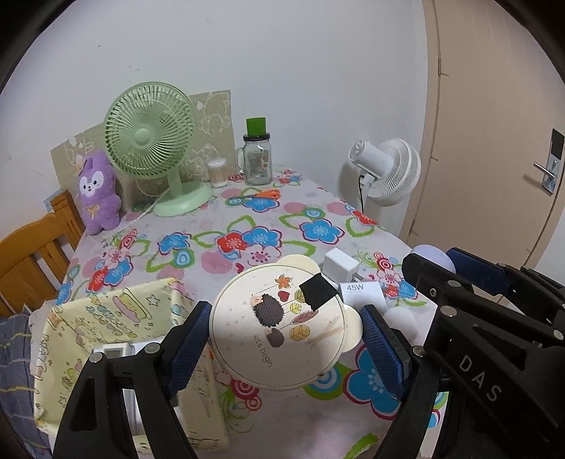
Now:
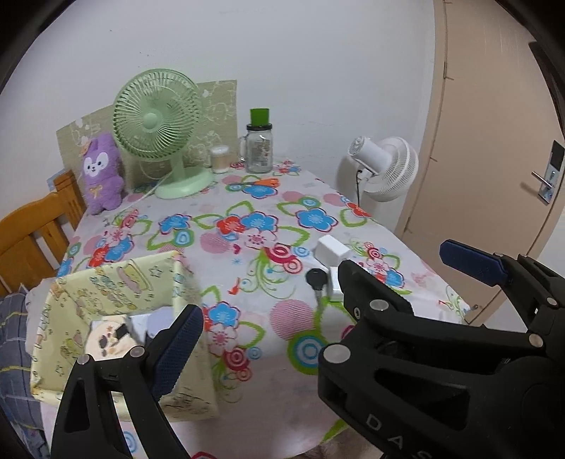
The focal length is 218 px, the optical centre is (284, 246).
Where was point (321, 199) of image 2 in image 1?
[325, 209]
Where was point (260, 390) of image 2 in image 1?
[272, 419]
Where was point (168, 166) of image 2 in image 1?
[165, 182]
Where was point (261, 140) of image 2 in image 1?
[260, 150]
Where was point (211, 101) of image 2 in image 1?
[205, 113]
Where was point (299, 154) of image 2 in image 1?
[299, 163]
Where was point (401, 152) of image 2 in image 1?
[403, 154]
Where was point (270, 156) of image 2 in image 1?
[270, 167]
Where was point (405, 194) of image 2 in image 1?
[408, 196]
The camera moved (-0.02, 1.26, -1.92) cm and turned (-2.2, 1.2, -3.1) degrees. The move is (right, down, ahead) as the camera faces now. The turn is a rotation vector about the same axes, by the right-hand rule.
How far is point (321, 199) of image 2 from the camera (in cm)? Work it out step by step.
In image 1: (325, 209)
Lens distortion: small
Without the rotation = (325, 209) rotated by (2.2, -1.2, 3.1) degrees = (323, 203)
Shift in y = 203 - 199 = 4 px, too small to triangulate
Depth ≈ 48.6 cm
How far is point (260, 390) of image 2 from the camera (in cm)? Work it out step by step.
In image 1: (272, 419)
Lens distortion: too large to triangulate
Depth ≈ 18.9 cm
